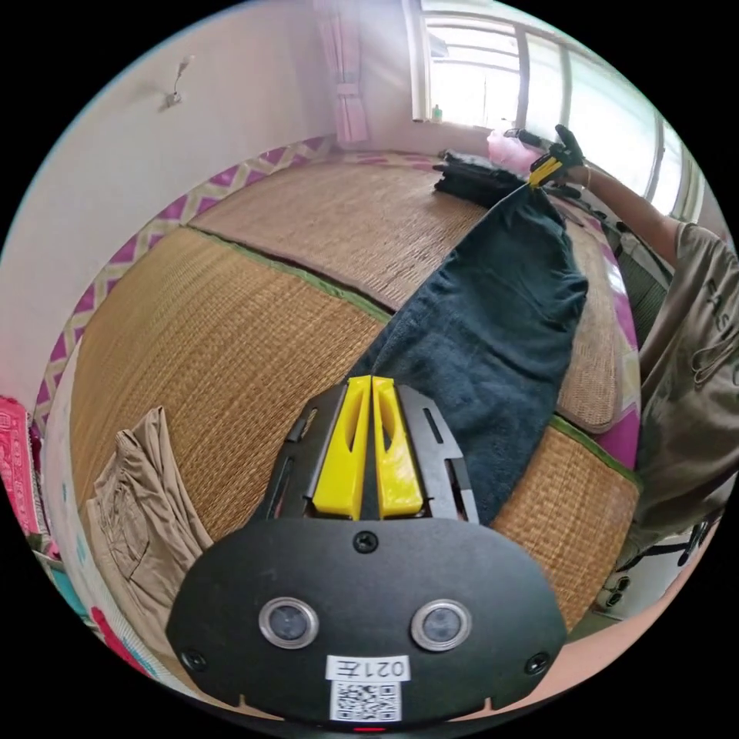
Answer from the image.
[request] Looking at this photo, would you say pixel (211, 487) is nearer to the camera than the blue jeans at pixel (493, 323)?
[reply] Yes
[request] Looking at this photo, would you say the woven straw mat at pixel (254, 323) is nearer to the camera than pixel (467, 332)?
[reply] No
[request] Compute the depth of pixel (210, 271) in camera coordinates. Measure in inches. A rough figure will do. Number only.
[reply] 25
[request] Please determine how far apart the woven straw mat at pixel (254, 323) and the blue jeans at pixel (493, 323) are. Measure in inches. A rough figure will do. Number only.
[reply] 22
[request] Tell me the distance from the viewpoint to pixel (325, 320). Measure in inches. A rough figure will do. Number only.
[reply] 18
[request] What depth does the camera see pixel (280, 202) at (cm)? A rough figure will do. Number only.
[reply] 93
